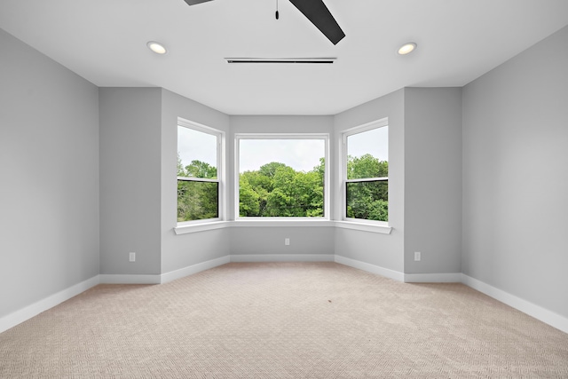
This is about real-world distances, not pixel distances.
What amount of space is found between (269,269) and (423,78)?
10.6 ft

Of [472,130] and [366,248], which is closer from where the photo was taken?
[472,130]

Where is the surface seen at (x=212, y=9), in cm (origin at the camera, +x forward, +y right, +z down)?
(191, -53, -133)

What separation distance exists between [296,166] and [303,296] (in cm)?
226

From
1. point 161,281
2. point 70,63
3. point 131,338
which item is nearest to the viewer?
point 131,338

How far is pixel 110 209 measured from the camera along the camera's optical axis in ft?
10.9

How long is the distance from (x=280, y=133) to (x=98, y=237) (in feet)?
9.73

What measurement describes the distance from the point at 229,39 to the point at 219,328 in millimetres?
2508

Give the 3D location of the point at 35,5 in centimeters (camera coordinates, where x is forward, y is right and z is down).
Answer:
(189, -182, -134)

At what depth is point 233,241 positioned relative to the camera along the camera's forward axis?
4.31 metres

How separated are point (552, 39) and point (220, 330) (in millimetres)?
3808

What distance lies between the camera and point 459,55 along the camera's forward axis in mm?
2562

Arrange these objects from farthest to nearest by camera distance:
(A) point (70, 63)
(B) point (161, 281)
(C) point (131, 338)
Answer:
(B) point (161, 281), (A) point (70, 63), (C) point (131, 338)

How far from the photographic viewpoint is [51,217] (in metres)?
2.65

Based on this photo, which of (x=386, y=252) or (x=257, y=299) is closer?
(x=257, y=299)

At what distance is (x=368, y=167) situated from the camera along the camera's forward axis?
3.97 metres

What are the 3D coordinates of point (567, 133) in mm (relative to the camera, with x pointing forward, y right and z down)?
(2180, 2390, -471)

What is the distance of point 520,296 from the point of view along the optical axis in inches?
101

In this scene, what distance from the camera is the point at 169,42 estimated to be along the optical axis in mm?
2330

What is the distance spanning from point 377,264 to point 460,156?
1.79 m

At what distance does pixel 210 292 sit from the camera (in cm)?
301

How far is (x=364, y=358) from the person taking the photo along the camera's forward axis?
181cm

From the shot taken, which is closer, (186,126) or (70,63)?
(70,63)
